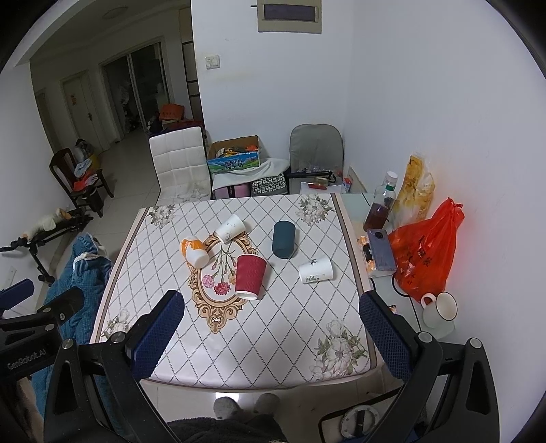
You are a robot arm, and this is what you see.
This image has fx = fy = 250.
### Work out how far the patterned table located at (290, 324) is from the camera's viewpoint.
67.2cm

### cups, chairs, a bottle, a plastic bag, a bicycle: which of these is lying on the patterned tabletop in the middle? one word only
cups

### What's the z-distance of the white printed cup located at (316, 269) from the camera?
72.9cm

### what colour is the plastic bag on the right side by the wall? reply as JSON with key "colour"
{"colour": "red"}

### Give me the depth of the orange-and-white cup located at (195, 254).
76.3cm

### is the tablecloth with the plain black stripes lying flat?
The tablecloth isn't striped; it's white with a diamond grid and floral designs.

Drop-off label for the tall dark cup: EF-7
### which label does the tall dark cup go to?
EF-7

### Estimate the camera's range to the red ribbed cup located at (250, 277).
70.4cm

